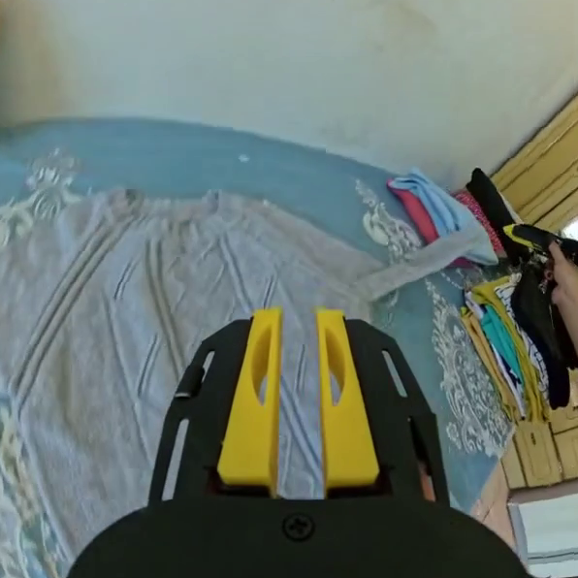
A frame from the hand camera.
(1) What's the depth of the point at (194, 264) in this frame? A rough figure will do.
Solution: Its depth is about 12 in.
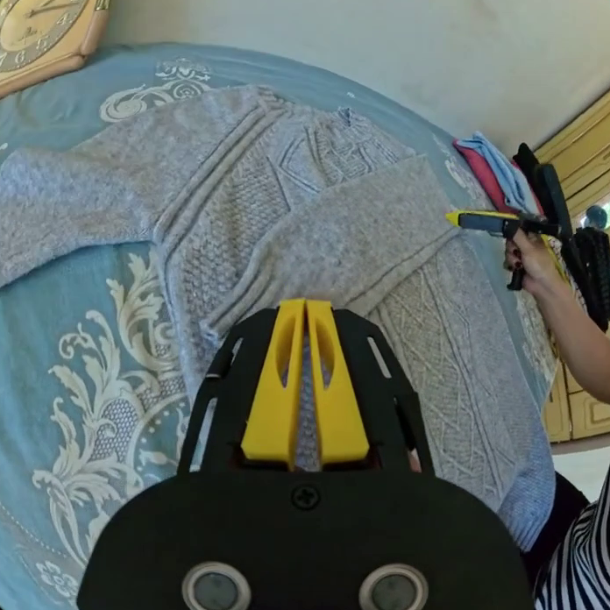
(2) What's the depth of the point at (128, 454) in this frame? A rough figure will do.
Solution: Its depth is about 4 in.
